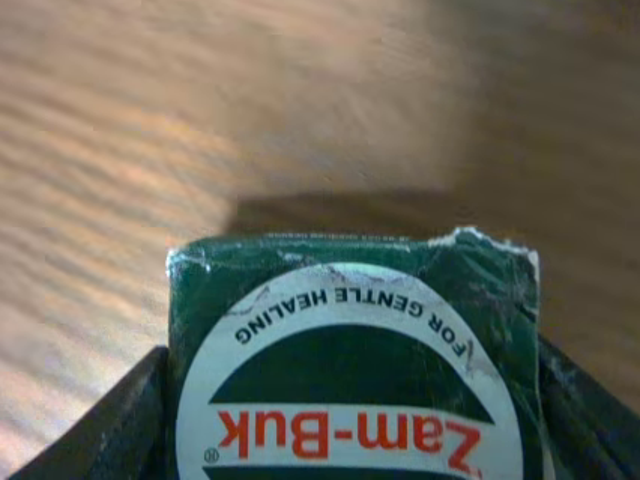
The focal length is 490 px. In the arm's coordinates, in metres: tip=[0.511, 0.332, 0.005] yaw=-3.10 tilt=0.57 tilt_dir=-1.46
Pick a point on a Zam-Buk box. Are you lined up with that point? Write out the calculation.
Zam-Buk box: at (356, 375)
Going straight down, the gripper lands at: (328, 386)
Offset right in the image ≈ 0.005 m
Offset up in the image ≈ 0.009 m
Image right, in the arm's axes = (cos(yaw), sin(yaw)) = (cos(-3.10), sin(-3.10)) = (-0.999, -0.042)
Image up, in the arm's axes = (-sin(yaw), cos(yaw)) = (0.042, -0.999)
Move = offset right × image right + offset up × image up = 0.005 × (-0.999, -0.042) + 0.009 × (0.042, -0.999) = (-0.005, -0.009) m
New position = tip + move = (0.511, 0.332) + (-0.005, -0.009) = (0.506, 0.323) m
Length of the move = √((-0.005)² + (-0.009)²) = 0.010 m
Lined up (within 0.02 m)? 0.010 < 0.02, so yes
